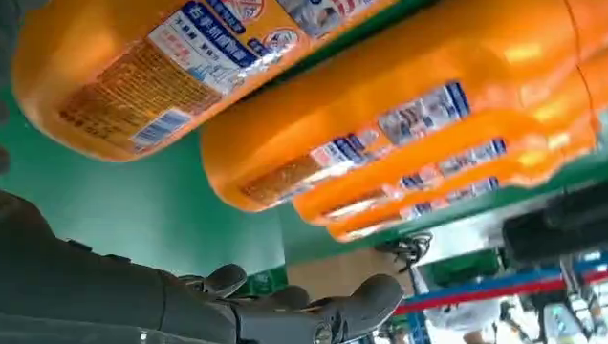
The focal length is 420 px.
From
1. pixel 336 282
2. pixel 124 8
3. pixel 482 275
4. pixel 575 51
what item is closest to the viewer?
pixel 124 8

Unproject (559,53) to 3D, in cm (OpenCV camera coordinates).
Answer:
(13.5, -6.2, 22.4)

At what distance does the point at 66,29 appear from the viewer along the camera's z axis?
0.517 feet

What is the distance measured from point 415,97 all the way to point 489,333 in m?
2.350

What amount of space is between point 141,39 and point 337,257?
2.355 feet

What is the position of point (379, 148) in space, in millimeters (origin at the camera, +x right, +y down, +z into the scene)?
(50, -15, 279)

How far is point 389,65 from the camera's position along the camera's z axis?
0.244 meters

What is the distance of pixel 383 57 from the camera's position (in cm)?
24.6

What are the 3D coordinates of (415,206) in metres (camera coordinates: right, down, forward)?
(0.112, 0.036, 0.418)

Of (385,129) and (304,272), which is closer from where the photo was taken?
(385,129)

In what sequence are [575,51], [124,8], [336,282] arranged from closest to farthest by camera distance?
[124,8] → [575,51] → [336,282]

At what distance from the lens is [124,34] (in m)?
0.156

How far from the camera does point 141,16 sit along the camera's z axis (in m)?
0.152

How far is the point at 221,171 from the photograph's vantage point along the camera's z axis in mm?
287

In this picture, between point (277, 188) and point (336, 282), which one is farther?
point (336, 282)

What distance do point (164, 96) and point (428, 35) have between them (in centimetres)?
14.7

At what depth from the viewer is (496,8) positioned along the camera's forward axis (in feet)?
0.718

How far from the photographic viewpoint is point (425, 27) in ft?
0.781

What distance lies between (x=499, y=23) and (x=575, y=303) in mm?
3280

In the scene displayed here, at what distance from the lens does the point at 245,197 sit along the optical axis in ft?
0.993

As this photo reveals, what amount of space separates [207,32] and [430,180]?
248 mm

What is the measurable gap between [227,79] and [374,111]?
0.345 feet
